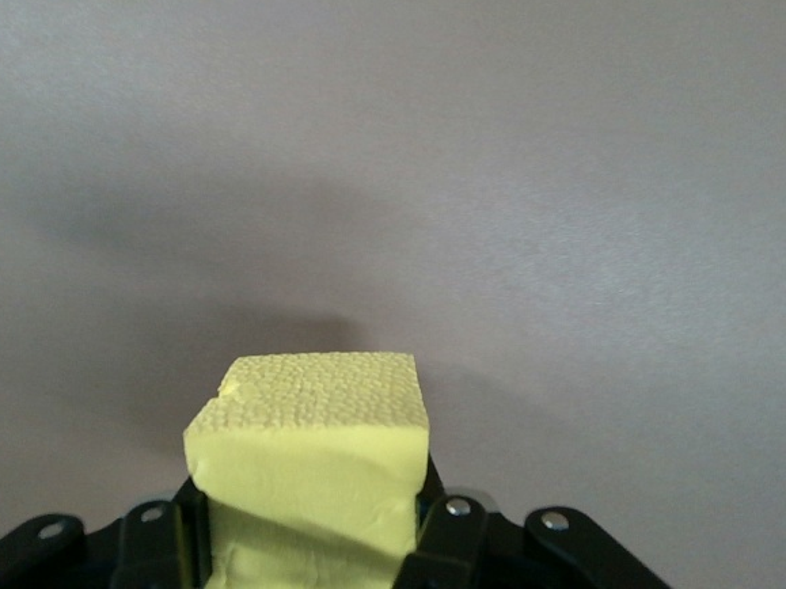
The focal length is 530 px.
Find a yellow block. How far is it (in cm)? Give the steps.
Position in the image: (307, 449)
Edges: (189, 470), (425, 470)
Apparent size = 425 - 189 = 236 px
True size ≈ 5.3 cm
Depth = focal length × true size / apparent size = 530 × 5.3 / 236 = 11.9 cm
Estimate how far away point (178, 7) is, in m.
0.210
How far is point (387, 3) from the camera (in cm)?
20.6
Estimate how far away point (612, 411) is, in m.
0.213
